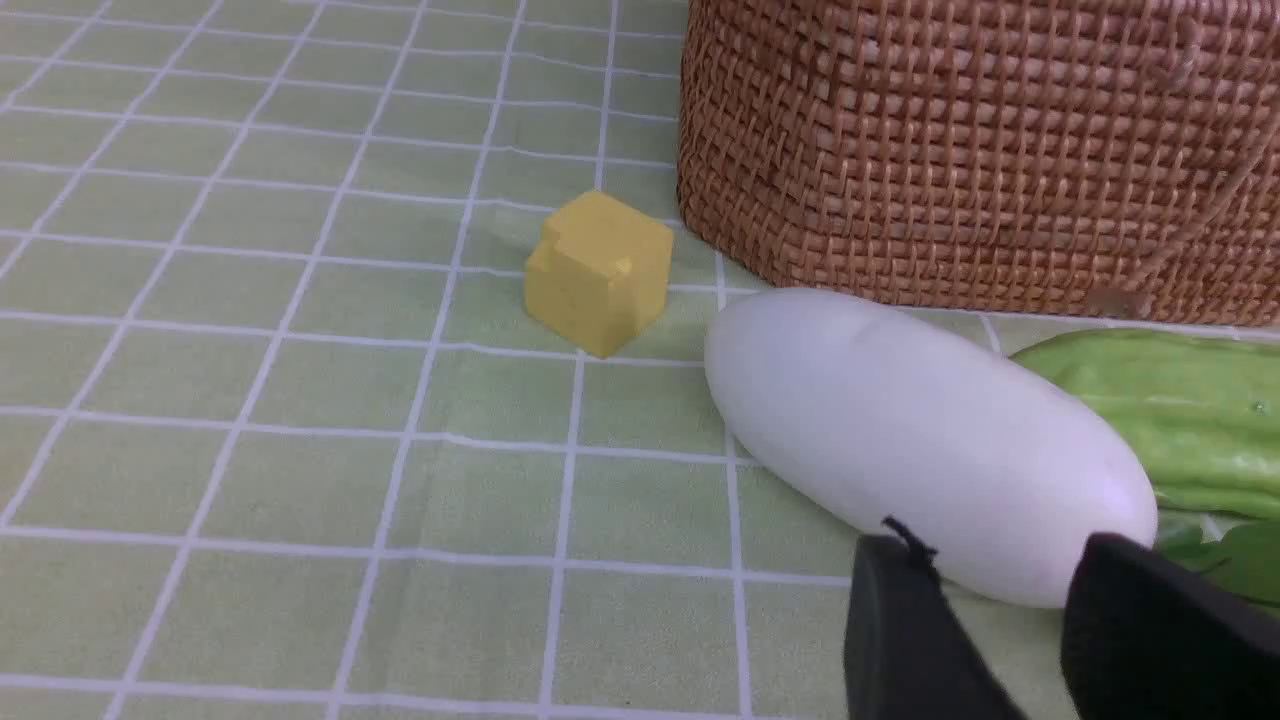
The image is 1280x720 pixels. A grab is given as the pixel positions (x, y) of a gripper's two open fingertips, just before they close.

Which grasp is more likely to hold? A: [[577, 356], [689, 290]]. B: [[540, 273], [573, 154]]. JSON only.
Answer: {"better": "A", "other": "finger_hits_object"}

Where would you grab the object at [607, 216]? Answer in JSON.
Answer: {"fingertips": [[500, 330], [684, 268]]}

